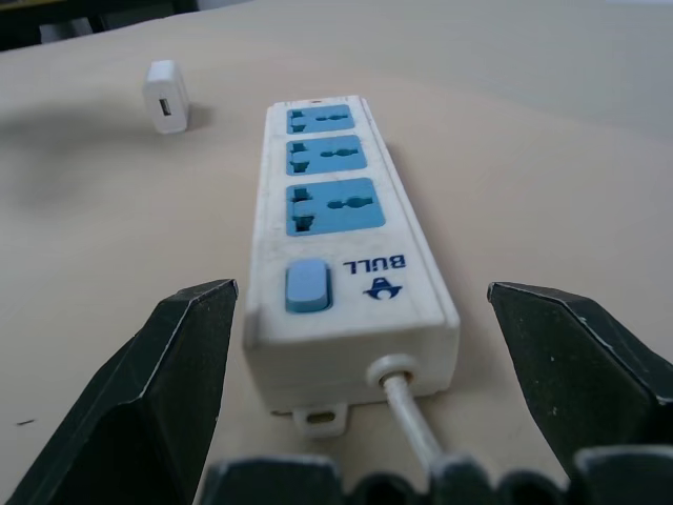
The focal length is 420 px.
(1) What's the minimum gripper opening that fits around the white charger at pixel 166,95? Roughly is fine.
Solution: Maybe 3cm.
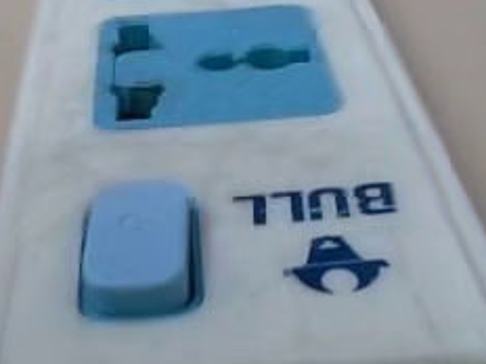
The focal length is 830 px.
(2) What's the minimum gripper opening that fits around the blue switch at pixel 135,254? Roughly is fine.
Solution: Maybe 1cm.
